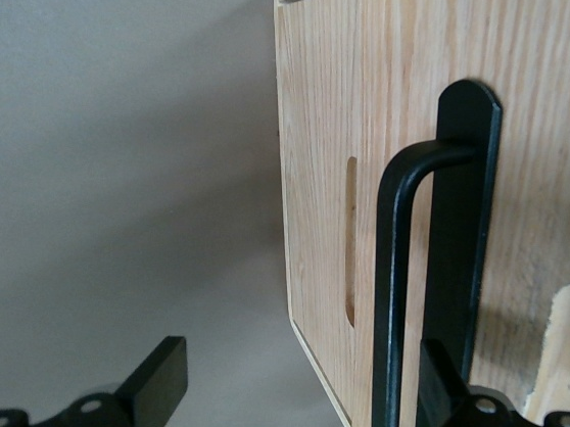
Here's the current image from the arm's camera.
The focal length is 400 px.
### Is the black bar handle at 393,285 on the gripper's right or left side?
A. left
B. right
B

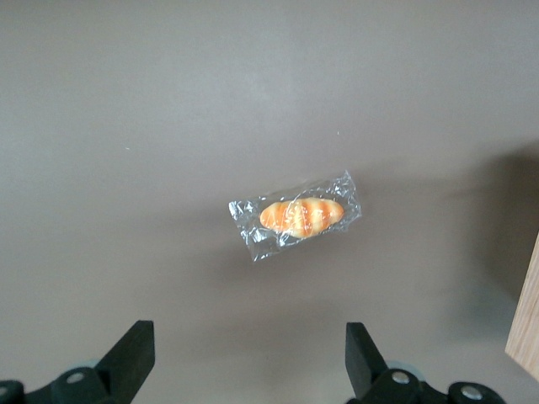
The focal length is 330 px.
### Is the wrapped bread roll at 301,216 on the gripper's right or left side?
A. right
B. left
A

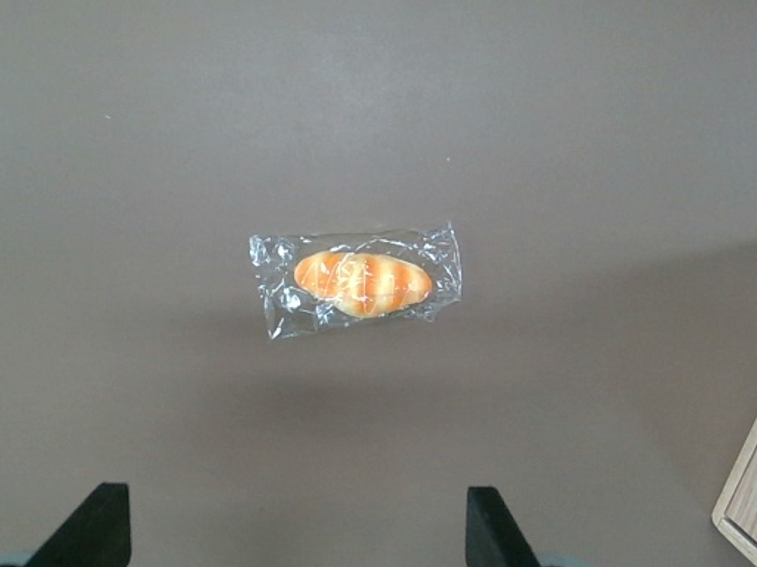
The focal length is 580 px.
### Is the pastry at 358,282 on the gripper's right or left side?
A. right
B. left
A

